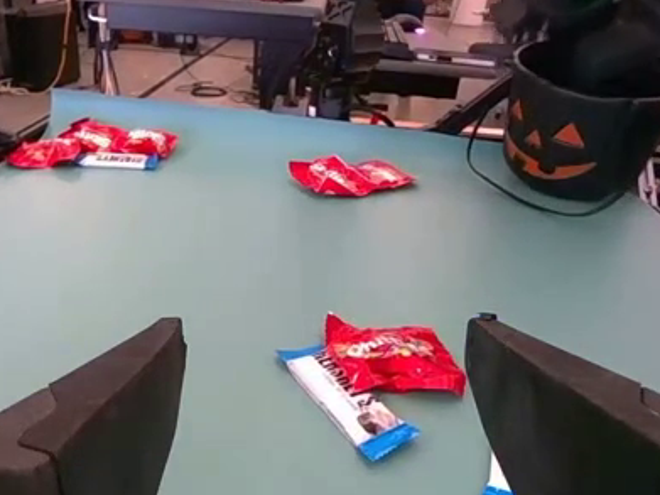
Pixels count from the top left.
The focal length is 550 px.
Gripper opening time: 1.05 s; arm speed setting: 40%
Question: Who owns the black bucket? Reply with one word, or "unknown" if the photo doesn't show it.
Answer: Unknown

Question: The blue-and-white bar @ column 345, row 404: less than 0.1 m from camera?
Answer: no

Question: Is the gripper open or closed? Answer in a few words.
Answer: It's open.

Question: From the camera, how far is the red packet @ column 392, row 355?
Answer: 0.336 m

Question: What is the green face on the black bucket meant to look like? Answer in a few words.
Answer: The face is orange, like a jack-o'-lantern.

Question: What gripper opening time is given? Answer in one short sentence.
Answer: The gripper opening time is 1.05 s.

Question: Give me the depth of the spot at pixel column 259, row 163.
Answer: 0.640 m

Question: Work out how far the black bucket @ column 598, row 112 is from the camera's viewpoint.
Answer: 0.548 m

